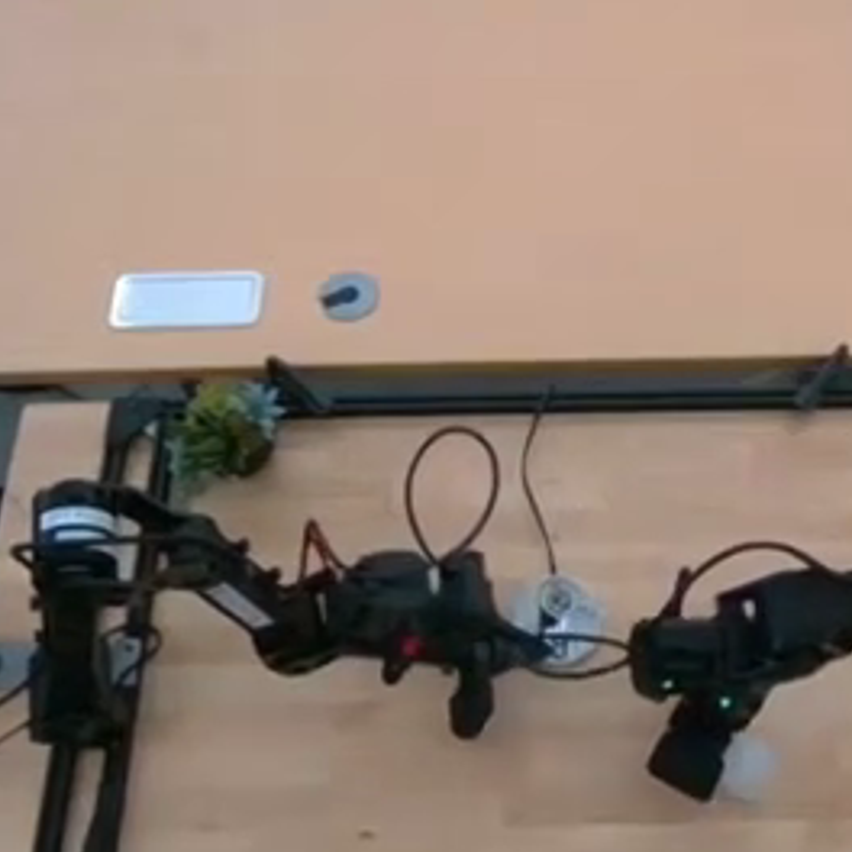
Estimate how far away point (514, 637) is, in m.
1.012
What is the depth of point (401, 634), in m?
0.955
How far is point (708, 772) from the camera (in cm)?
89.0
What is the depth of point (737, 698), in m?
0.875
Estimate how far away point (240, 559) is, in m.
0.813
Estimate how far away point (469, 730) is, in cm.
95.0
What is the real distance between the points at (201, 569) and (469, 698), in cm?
27.9
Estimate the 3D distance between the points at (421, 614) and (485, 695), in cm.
10.0
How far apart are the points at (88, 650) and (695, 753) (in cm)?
51.8
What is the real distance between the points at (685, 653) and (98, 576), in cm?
44.1
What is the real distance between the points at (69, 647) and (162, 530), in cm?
14.4
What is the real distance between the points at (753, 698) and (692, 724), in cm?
7.5
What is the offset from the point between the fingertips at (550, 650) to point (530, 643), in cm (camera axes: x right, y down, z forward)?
-1.9, -0.7, -0.7
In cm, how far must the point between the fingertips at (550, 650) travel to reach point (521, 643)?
3.0
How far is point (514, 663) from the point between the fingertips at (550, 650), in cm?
4.0
